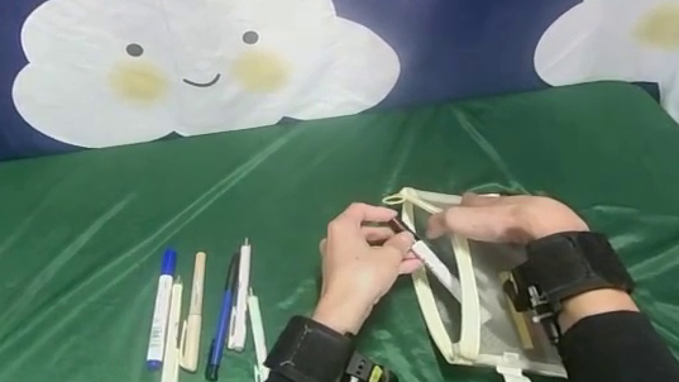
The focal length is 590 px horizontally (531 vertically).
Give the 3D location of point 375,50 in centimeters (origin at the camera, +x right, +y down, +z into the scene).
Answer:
(4.1, -18.4, 70.2)

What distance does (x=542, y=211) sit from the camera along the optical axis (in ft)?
1.646

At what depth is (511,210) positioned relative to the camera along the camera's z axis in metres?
0.514

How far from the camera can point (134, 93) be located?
682mm

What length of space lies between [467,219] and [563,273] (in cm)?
9.4

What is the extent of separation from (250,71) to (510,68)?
1.073 feet

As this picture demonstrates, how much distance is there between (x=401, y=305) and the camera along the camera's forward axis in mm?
589

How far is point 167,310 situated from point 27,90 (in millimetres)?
332

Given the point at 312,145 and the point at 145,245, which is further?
the point at 312,145

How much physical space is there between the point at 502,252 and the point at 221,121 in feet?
1.246

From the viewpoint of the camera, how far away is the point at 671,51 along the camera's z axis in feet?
2.510

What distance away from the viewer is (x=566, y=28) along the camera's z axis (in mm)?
741

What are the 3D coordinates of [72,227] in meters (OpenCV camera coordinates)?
(-0.303, 0.046, 0.644)

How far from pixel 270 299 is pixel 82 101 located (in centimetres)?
34.8

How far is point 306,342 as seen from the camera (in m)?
0.453

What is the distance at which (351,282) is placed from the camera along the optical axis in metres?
0.485

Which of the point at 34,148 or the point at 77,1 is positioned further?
the point at 34,148

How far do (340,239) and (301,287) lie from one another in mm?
108

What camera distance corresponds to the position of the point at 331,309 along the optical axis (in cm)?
47.4

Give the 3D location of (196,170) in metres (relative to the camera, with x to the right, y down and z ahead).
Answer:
(-0.174, -0.028, 0.706)

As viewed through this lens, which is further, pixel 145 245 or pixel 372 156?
pixel 372 156
